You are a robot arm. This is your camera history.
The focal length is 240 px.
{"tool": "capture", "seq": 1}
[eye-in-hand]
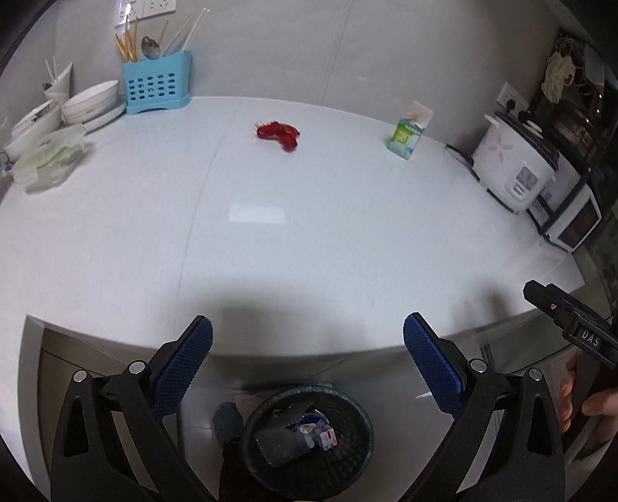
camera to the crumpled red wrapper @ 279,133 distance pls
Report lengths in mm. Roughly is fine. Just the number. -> 343
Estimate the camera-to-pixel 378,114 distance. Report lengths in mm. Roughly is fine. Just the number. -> 531
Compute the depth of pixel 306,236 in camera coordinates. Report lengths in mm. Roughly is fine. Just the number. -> 250
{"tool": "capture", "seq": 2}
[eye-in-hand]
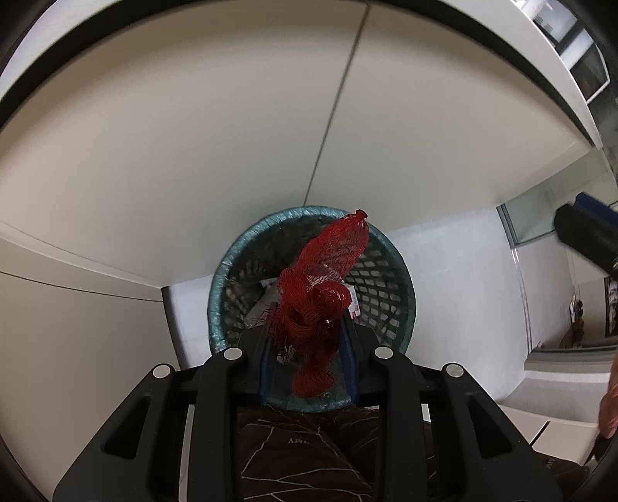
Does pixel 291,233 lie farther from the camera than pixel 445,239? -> no
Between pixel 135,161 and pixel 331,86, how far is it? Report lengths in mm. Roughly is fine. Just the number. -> 176
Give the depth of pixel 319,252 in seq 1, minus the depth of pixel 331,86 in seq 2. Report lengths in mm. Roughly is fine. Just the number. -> 92
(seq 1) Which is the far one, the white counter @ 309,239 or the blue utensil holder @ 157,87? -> blue utensil holder
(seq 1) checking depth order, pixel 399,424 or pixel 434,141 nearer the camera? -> pixel 434,141
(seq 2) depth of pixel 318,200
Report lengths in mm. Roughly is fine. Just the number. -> 369
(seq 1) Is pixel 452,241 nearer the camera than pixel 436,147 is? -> yes
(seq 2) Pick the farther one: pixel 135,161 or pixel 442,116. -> pixel 442,116
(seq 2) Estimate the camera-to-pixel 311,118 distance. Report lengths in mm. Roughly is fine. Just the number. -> 184
